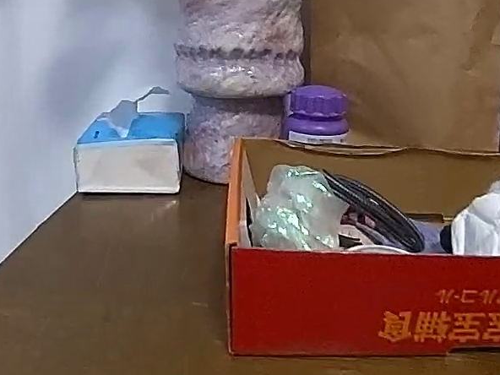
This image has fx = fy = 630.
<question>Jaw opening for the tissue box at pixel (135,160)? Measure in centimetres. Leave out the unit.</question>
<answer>6.4</answer>
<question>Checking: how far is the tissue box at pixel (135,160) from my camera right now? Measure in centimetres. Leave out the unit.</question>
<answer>58.0</answer>
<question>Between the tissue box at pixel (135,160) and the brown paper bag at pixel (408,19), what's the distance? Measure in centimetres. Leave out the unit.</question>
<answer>29.8</answer>
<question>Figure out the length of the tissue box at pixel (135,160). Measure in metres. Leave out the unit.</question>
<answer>0.101</answer>
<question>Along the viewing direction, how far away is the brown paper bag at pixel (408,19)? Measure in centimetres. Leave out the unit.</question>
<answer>58.1</answer>
